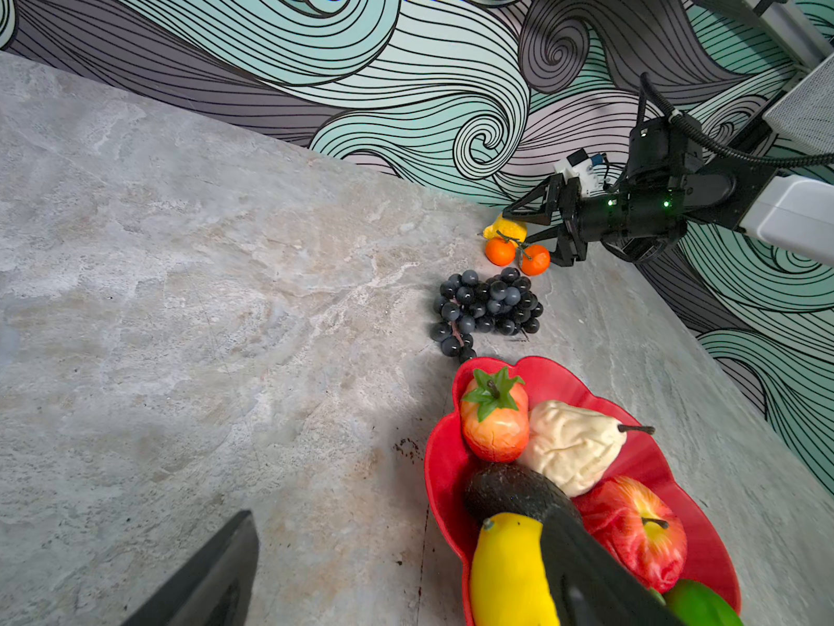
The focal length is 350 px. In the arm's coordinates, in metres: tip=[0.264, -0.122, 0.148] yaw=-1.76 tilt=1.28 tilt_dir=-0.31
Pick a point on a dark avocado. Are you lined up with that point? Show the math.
Dark avocado: pixel (505, 488)
Going straight down, the gripper lands at: (294, 606)
Gap right in the picture: about 0.121 m
Gap up in the picture: about 0.061 m
Picture right, in the arm's axes = (cos(yaw), sin(yaw)) = (cos(-1.76), sin(-1.76)) = (-0.188, -0.982)
Picture up, in the arm's axes = (-sin(yaw), cos(yaw)) = (0.982, -0.188)
Move = gap right * picture right + gap up * picture up = 0.121 * (-0.188, -0.982) + 0.061 * (0.982, -0.188) = (0.037, -0.130) m
Goal = tip + move = (0.264, -0.122) + (0.037, -0.130) = (0.301, -0.252) m
Length of the move = sqrt(0.037^2 + (-0.130)^2) = 0.135 m
Lined up (within 0.02 m)? 0.135 >= 0.02, so no
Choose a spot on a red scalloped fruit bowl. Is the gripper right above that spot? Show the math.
Red scalloped fruit bowl: pixel (550, 383)
Going straight down, the gripper lands at: (294, 606)
Gap right in the picture: about 0.200 m
Gap up in the picture: about 0.163 m
Picture right, in the arm's axes = (cos(yaw), sin(yaw)) = (cos(-1.76), sin(-1.76)) = (-0.188, -0.982)
Picture up, in the arm's axes = (-sin(yaw), cos(yaw)) = (0.982, -0.188)
Move = gap right * picture right + gap up * picture up = 0.200 * (-0.188, -0.982) + 0.163 * (0.982, -0.188) = (0.122, -0.227) m
Goal = tip + move = (0.264, -0.122) + (0.122, -0.227) = (0.386, -0.349) m
Length of the move = sqrt(0.122^2 + (-0.227)^2) = 0.258 m
Lined up (within 0.02 m)? 0.258 >= 0.02, so no
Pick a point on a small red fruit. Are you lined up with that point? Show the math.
Small red fruit: pixel (634, 525)
Going straight down, the gripper lands at: (294, 606)
Gap right in the picture: about 0.203 m
Gap up in the picture: about 0.043 m
Picture right, in the arm's axes = (cos(yaw), sin(yaw)) = (cos(-1.76), sin(-1.76)) = (-0.188, -0.982)
Picture up, in the arm's axes = (-sin(yaw), cos(yaw)) = (0.982, -0.188)
Move = gap right * picture right + gap up * picture up = 0.203 * (-0.188, -0.982) + 0.043 * (0.982, -0.188) = (0.004, -0.207) m
Goal = tip + move = (0.264, -0.122) + (0.004, -0.207) = (0.268, -0.329) m
Length of the move = sqrt(0.004^2 + (-0.207)^2) = 0.207 m
Lined up (within 0.02 m)? 0.207 >= 0.02, so no
